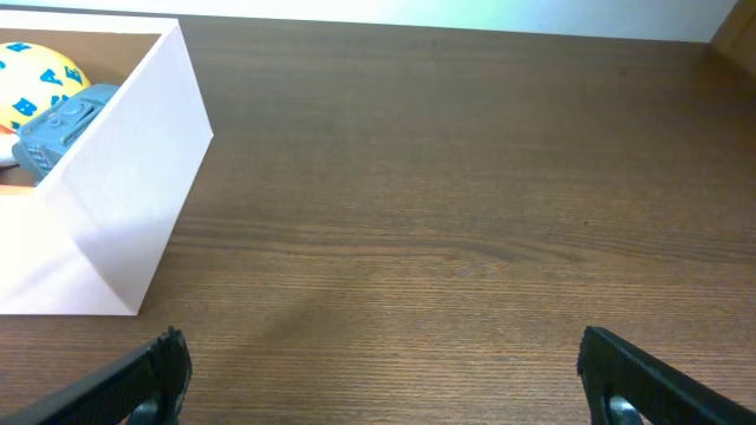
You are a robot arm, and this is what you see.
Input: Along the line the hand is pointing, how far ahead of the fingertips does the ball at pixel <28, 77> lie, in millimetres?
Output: Around 194 millimetres.
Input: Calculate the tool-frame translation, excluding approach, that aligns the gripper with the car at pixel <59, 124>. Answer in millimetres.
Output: Left: 198 millimetres, up: 22 millimetres.
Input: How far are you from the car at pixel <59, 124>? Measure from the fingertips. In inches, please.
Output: Around 10.2 inches.
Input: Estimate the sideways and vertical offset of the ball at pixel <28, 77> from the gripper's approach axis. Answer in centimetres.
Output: Left: 23.1 centimetres, up: 4.7 centimetres.
